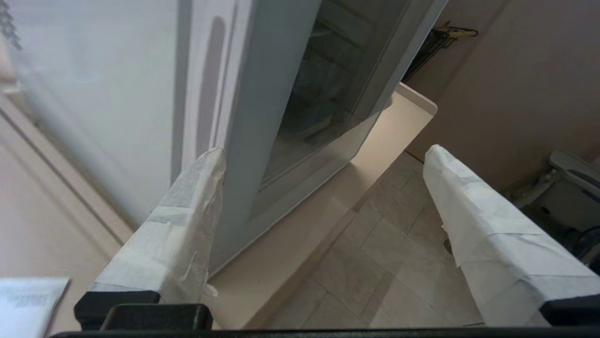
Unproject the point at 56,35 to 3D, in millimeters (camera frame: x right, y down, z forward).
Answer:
(-214, -120, 265)

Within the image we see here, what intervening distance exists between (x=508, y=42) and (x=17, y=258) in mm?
2093

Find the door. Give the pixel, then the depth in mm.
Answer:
(248,117), 194 mm

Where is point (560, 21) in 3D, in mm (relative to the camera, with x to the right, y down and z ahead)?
(1276, -737, 1471)

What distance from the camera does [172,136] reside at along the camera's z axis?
218 mm

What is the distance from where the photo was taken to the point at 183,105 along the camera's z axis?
19.5 cm

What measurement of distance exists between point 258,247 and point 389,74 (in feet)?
0.991

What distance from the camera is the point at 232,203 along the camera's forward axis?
10.36 inches

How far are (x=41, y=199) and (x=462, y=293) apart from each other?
73.46 inches

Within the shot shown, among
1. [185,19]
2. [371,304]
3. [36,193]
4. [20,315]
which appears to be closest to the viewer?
[185,19]

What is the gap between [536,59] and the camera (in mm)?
1589

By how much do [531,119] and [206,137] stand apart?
202.4cm

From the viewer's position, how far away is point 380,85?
0.434 metres

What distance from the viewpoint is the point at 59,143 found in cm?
40.9

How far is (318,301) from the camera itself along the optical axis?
52.59 inches

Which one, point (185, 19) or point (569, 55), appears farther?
point (569, 55)

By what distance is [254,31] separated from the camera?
149 mm

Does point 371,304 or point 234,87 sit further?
point 371,304
